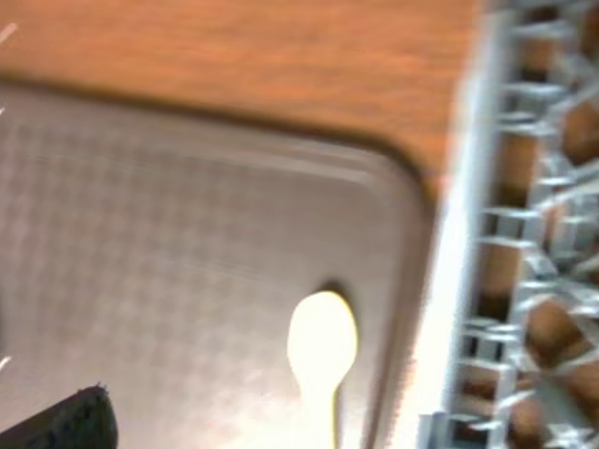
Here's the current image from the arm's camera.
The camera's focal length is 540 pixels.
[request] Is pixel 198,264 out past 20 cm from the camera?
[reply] yes
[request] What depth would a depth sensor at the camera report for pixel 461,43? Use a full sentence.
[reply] Pixel 461,43 lies at roughly 29.8 cm from the camera.
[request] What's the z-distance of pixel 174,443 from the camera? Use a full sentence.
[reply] Measured from the camera, pixel 174,443 is 34.6 cm away.
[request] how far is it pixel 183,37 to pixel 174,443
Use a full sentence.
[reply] The 3D distance between pixel 183,37 and pixel 174,443 comes to 25.7 cm.
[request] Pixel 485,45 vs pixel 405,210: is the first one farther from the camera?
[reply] no
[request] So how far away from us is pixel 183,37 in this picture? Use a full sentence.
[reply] Pixel 183,37 lies at roughly 34.9 cm from the camera.
